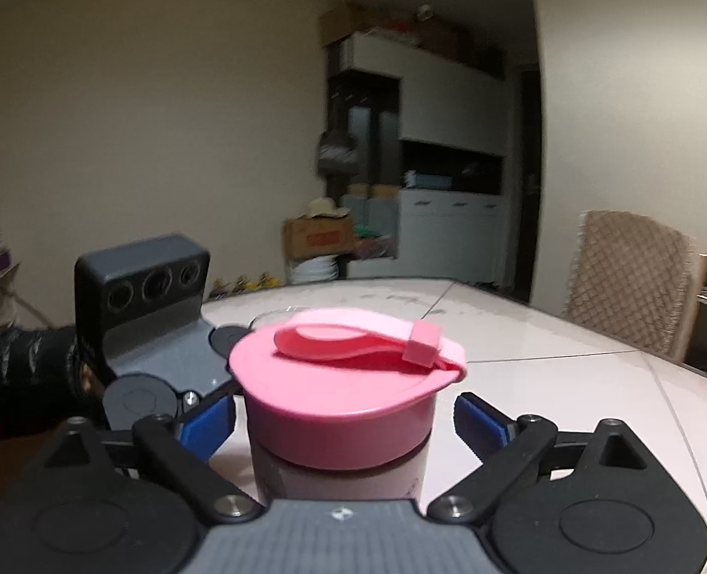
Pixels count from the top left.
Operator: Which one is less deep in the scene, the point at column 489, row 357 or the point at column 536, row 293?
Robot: the point at column 489, row 357
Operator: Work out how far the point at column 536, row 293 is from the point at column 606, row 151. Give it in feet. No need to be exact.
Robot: approximately 2 ft
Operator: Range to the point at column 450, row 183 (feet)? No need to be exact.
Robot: approximately 9 ft
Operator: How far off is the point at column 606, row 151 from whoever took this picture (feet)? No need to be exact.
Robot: approximately 3 ft
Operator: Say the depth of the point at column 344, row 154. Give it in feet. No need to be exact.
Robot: approximately 8 ft
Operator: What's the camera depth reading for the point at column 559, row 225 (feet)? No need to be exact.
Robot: approximately 4 ft
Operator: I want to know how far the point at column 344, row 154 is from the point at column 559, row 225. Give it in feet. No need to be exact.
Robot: approximately 5 ft
